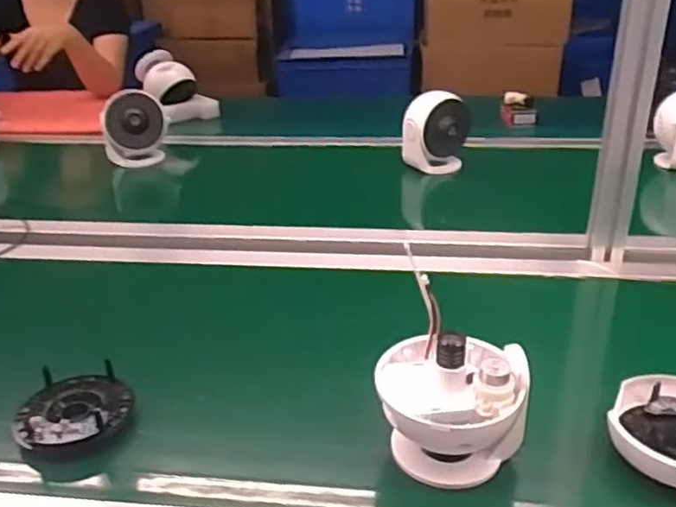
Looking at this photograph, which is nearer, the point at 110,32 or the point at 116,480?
the point at 116,480

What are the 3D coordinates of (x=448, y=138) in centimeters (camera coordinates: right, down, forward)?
(20.1, -21.0, 122.4)

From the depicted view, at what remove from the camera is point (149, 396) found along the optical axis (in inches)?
25.38

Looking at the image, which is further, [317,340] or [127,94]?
[127,94]

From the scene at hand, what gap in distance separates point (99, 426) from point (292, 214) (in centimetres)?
106.6

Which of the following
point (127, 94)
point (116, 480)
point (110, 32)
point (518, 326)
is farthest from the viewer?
point (110, 32)

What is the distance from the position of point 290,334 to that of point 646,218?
0.827 m

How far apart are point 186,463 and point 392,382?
0.229m

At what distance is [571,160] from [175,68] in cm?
95.4

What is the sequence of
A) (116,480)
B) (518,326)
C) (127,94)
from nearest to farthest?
(116,480), (518,326), (127,94)

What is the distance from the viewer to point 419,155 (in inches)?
47.87

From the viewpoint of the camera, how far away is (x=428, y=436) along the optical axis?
20.66 inches

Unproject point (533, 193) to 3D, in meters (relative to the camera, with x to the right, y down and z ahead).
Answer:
(0.397, -0.123, 1.363)

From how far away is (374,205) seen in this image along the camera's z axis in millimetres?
1760

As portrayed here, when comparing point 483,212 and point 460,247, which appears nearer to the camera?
point 460,247

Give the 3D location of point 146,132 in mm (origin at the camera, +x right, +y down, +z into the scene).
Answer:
(-378, -239, 1320)

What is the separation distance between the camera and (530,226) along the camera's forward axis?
1.373 metres

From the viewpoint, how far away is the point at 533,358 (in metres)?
1.028

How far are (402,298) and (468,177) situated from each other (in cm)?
54.4

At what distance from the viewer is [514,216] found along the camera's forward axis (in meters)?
1.358

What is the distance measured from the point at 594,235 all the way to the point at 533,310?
6.59 inches

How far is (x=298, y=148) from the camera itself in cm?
162.0

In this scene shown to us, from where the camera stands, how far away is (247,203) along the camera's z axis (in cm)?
153.2
